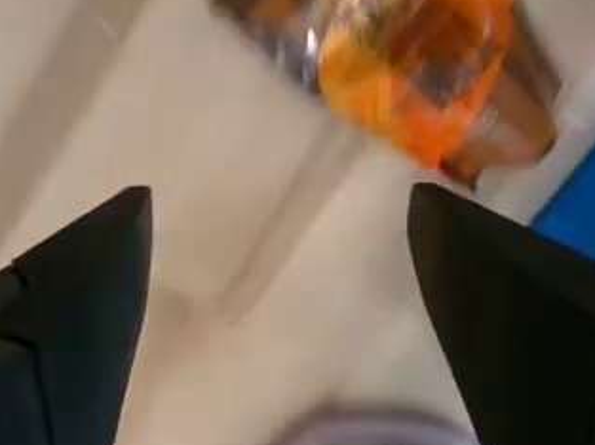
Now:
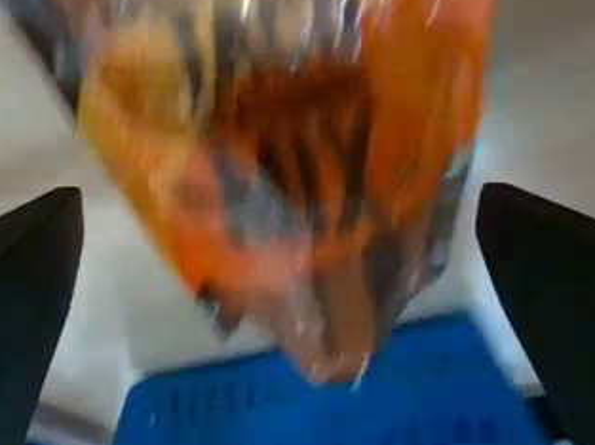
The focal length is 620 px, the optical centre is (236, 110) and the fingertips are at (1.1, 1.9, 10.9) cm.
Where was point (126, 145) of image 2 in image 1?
[357, 104]
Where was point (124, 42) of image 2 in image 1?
[327, 44]
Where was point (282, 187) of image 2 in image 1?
[444, 61]
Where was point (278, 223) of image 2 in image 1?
[462, 82]
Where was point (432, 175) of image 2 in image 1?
[505, 15]
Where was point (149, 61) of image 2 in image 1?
[340, 46]
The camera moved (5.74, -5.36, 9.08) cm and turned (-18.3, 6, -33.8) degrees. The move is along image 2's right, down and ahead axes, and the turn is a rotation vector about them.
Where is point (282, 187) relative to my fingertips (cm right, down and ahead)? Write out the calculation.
In image 1: (444, 61)
Lens distortion: small
Corrected for the turn = (444, 61) rotated by (18.3, -6, 33.8) degrees = (434, -21)
Parallax in y = -21 - 187 = -208 px
Pixels from centre = -21 - 110 = -131 px
Depth = (focal length * move down - pixels from centre * move ahead) / parallax = (620 * (-5.36) - (-131) * 9.08) / (-208) = (-3323.2 - (-1189.48)) / (-208) = -2133.72 / (-208) = 10.3 cm
Right of the camera = (x - centre x) * depth / focal length = (282 - 236) * 10.3 / 620 = 0.8 cm
Down from the camera = (y - centre y) * depth / focal length = (187 - 110) * 10.3 / 620 = 1.3 cm
From the fingertips = (right, down, depth) - fingertips = (0.8, 1.3, 10.3) - (1.1, 1.9, 10.9) = (-0.3, -0.6, -0.6) cm
Between the fingers? yes
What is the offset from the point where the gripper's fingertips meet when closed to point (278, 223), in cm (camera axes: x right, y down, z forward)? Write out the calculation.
In image 1: (462, 82)
Lens distortion: small
Corrected for the turn = (462, 82) rotated by (18.3, -6, 33.8) degrees = (434, 6)
Parallax in y = 6 - 223 = -217 px
Pixels from centre = 6 - 110 = -104 px
Depth = (focal length * move down - pixels from centre * move ahead) / parallax = (620 * (-5.36) - (-104) * 9.08) / (-217) = (-3323.2 - (-944.32)) / (-217) = -2378.88 / (-217) = 11.0 cm
Right of the camera = (x - centre x) * depth / focal length = (278 - 236) * 11.0 / 620 = 0.7 cm
Down from the camera = (y - centre y) * depth / focal length = (223 - 110) * 11.0 / 620 = 2.0 cm
From the fingertips = (right, down, depth) - fingertips = (0.7, 2.0, 11.0) - (1.1, 1.9, 10.9) = (-0.4, 0.1, 0.1) cm
Between the fingers? yes
